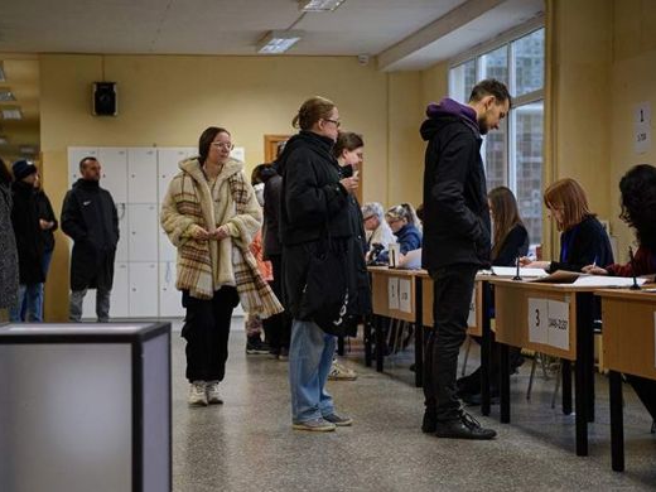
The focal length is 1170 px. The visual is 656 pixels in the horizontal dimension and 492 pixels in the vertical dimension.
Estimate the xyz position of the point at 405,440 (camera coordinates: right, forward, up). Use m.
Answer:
(0.33, 5.02, -0.83)

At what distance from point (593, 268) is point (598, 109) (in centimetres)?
349

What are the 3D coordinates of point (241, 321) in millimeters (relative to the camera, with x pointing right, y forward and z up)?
(-910, 12311, -790)

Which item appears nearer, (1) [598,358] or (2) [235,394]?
(2) [235,394]

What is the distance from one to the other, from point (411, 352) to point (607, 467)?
4612 millimetres

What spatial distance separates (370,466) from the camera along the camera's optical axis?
14.7 ft

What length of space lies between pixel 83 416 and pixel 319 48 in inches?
419

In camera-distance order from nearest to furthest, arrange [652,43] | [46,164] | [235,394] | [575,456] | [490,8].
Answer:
[575,456]
[235,394]
[652,43]
[490,8]
[46,164]

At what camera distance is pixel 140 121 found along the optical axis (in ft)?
41.0

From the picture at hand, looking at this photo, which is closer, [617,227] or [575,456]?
[575,456]

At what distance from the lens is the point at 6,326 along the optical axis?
2.01 metres

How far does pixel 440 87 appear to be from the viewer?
12217 mm

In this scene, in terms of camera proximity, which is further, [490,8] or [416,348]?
[490,8]

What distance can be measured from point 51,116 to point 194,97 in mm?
1533

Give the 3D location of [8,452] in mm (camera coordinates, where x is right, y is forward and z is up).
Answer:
(-508, 1855, -328)

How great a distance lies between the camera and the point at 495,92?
5047 mm

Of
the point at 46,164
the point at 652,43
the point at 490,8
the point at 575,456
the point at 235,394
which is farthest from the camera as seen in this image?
the point at 46,164

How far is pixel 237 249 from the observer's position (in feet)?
19.3

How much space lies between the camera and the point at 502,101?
5.06 metres

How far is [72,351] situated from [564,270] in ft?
13.3

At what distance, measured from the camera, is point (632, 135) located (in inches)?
320

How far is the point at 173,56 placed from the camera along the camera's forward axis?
12.6m

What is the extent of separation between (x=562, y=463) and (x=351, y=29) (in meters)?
7.15
